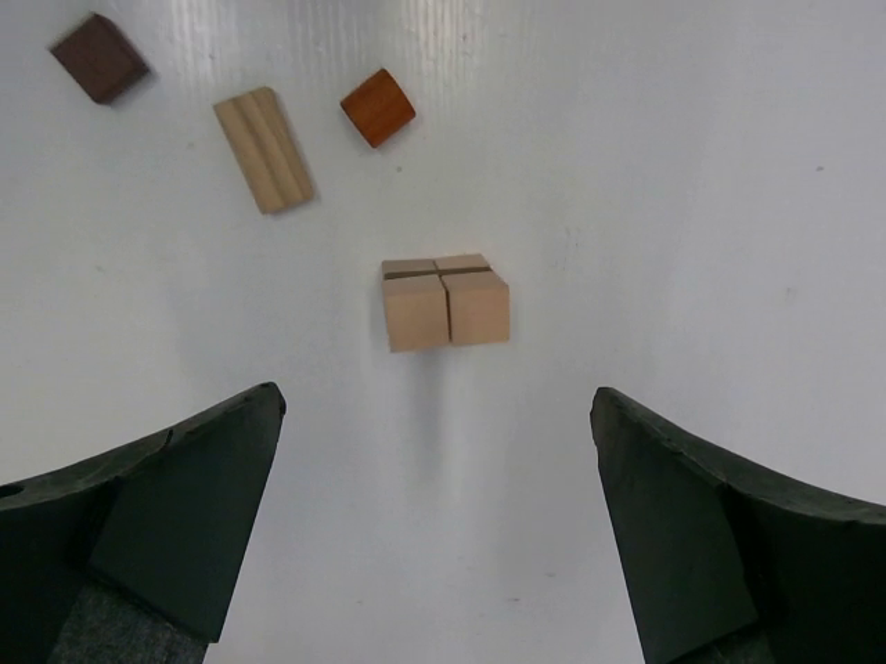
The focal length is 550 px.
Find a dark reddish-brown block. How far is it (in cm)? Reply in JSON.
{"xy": [97, 54], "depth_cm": 26.0}
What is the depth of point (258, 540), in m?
0.383
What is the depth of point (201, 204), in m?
0.302
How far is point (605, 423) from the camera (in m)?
0.136
